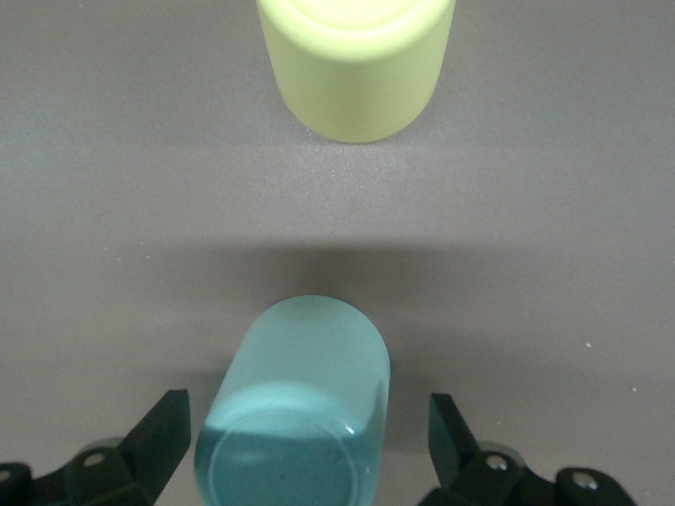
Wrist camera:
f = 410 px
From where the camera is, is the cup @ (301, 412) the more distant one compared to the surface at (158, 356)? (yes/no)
no

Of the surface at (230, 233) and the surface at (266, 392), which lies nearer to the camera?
surface at (266, 392)

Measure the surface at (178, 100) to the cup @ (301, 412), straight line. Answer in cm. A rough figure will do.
15

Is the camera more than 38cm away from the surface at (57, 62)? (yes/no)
no

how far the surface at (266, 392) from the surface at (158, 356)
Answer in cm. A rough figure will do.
11

